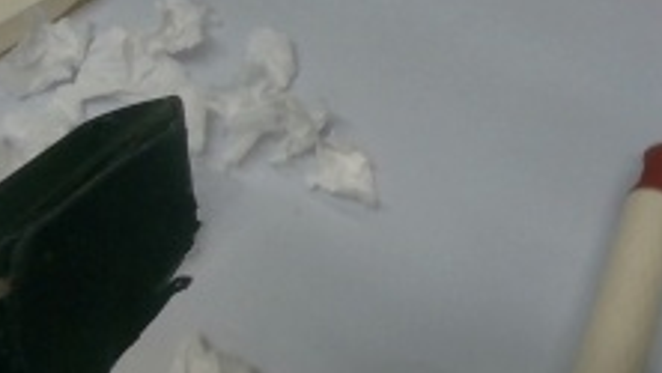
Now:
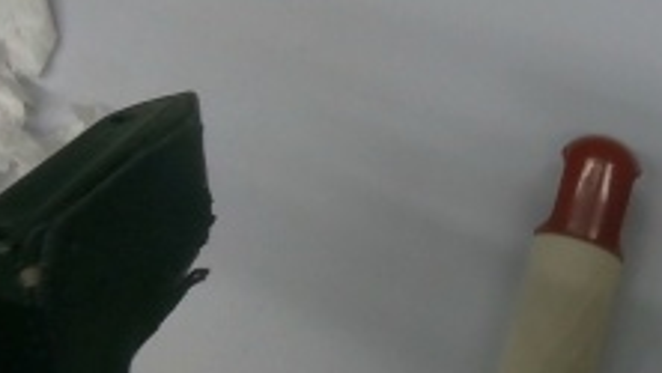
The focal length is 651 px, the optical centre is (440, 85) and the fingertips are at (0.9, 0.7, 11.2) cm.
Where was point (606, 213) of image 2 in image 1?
out of view
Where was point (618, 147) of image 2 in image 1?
out of view
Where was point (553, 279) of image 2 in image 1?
[639, 214]
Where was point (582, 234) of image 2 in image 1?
[659, 185]
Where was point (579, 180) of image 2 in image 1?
[658, 161]
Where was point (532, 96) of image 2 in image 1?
[619, 129]
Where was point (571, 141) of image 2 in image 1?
[649, 146]
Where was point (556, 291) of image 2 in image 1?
[643, 218]
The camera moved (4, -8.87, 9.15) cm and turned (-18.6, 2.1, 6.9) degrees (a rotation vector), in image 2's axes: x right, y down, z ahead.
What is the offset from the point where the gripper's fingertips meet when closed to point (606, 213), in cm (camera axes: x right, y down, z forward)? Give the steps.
Match in image 1: out of view, so can't triangulate
Depth by eye ≈ 16.3 cm
Right of the camera = (x − centre x) × depth / focal length = (606 − 440) × 16.3 / 651 = 4.2 cm
Down from the camera = (y − centre y) × depth / focal length = (213 − 85) × 16.3 / 651 = 3.2 cm
From the fingertips = (right, down, depth) − fingertips = (4.2, 3.2, 16.3) − (0.9, 0.7, 11.2) = (3.3, 2.5, 5.1) cm
Between the fingers? no
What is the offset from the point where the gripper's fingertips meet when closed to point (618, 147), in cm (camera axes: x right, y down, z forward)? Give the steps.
Match in image 1: out of view, so can't triangulate
Depth by eye ≈ 17.2 cm
Right of the camera = (x − centre x) × depth / focal length = (618 − 440) × 17.2 / 651 = 4.7 cm
Down from the camera = (y − centre y) × depth / focal length = (147 − 85) × 17.2 / 651 = 1.6 cm
From the fingertips = (right, down, depth) − fingertips = (4.7, 1.6, 17.2) − (0.9, 0.7, 11.2) = (3.8, 0.9, 6.0) cm
Between the fingers? no
